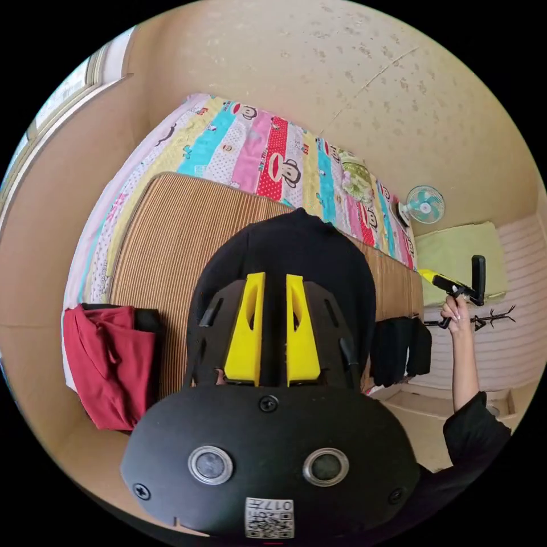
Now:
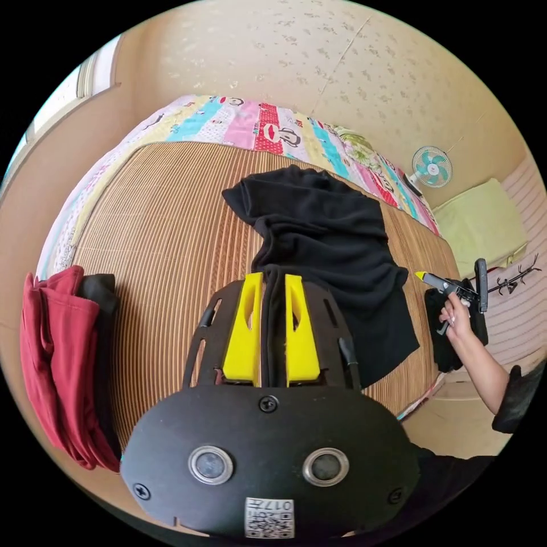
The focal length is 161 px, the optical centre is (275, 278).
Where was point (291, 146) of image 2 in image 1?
[290, 186]
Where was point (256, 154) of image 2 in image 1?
[258, 200]
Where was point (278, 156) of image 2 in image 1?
[275, 203]
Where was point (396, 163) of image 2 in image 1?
[392, 191]
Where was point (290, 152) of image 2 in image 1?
[287, 196]
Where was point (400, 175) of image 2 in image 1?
[393, 203]
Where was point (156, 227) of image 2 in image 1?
[181, 271]
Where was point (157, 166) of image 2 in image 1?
[175, 206]
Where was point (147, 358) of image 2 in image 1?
[180, 356]
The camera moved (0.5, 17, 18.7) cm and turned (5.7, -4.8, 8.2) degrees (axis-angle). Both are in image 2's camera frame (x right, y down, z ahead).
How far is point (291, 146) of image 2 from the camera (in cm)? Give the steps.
Match in image 1: (290, 186)
Lens distortion: too large to triangulate
Depth ≈ 52.6 cm
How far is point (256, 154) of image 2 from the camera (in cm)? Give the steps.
Match in image 1: (258, 200)
Lens distortion: too large to triangulate
Depth ≈ 43.6 cm
